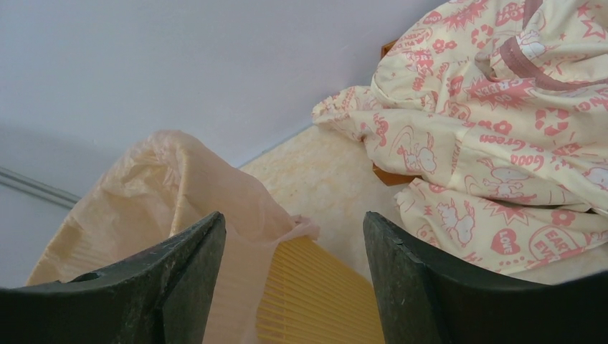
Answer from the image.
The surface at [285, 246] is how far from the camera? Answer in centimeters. 24.6 centimeters
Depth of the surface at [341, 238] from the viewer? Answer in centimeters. 46.2 centimeters
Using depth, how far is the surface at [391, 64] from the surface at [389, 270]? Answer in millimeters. 424 millimeters
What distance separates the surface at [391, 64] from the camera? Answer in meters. 0.468 meters
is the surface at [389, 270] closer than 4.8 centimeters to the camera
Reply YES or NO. NO
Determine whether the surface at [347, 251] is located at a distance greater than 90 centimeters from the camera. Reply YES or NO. NO
